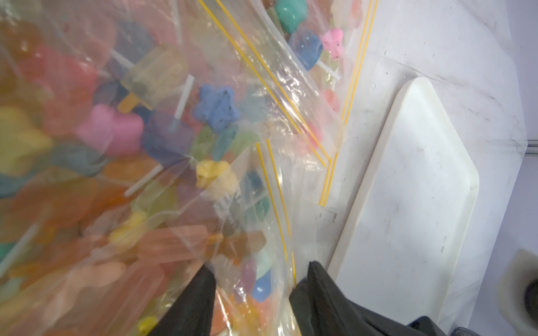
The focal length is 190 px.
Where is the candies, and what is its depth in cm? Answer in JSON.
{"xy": [216, 109], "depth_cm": 9.5}
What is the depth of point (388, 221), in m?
0.209
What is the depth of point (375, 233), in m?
0.199
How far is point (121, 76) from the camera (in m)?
0.077
